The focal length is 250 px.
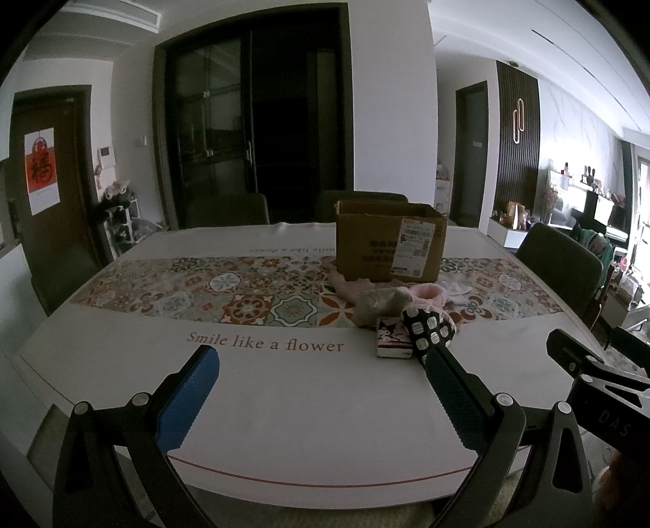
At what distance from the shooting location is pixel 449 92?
2.680 meters

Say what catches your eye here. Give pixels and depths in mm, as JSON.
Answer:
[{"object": "small pink box", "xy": [392, 341], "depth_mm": 349}]

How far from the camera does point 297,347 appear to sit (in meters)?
0.384

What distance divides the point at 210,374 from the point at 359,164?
5.542ft

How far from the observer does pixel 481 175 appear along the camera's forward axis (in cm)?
258.4

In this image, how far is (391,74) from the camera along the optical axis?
121.5 centimetres

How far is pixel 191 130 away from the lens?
5.116 ft

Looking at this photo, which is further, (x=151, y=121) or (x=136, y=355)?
(x=151, y=121)

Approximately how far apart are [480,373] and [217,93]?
7.131 feet

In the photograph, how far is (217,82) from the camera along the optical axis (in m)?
1.365

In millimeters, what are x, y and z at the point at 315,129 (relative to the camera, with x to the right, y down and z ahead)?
(-48, -1063, 1594)

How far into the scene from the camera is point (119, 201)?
152.3 centimetres

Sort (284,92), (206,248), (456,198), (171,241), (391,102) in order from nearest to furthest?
(206,248)
(171,241)
(391,102)
(284,92)
(456,198)

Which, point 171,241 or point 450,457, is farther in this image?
point 171,241

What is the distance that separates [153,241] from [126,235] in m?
1.274

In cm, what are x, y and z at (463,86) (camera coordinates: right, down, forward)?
(201.7, -270.0, 234.9)

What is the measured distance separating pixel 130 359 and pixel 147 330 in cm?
8.5

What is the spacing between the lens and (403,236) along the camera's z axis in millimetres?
486
